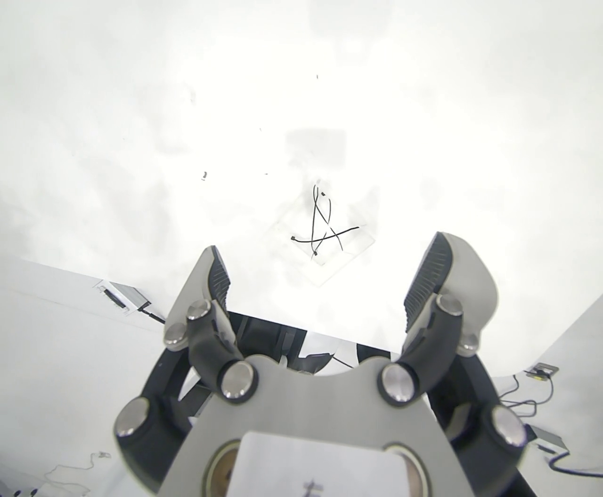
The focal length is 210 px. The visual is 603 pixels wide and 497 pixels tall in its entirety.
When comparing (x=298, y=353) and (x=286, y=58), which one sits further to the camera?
(x=298, y=353)

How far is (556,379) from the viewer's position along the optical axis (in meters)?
1.206

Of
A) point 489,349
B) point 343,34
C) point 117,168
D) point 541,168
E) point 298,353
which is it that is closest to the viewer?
point 343,34

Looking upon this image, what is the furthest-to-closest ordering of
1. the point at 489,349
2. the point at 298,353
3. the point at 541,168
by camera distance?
1. the point at 298,353
2. the point at 489,349
3. the point at 541,168

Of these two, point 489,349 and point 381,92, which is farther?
point 489,349

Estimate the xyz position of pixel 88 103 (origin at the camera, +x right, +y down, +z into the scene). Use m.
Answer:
(-0.262, -0.147, 0.237)

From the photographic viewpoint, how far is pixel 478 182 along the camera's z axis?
229 mm

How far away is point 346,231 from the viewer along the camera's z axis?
269mm

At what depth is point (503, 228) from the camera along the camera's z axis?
24.5 centimetres

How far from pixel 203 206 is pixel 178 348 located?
235 millimetres

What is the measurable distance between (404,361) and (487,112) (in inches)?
9.82

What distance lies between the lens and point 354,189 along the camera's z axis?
0.247m

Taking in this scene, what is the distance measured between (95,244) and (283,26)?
387 millimetres

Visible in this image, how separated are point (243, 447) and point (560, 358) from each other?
1.841 metres

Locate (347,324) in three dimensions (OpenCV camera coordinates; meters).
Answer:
(0.044, 0.144, 0.329)

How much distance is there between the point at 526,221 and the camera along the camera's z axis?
0.239 metres

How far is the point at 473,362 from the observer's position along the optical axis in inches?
2.86

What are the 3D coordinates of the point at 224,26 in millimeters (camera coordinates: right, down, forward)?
(-90, -195, 198)

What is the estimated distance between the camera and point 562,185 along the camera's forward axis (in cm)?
22.0

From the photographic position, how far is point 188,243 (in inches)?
11.79

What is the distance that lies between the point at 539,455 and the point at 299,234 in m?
2.796

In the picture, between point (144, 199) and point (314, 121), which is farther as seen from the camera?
point (144, 199)

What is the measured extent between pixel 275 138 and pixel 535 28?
0.248m
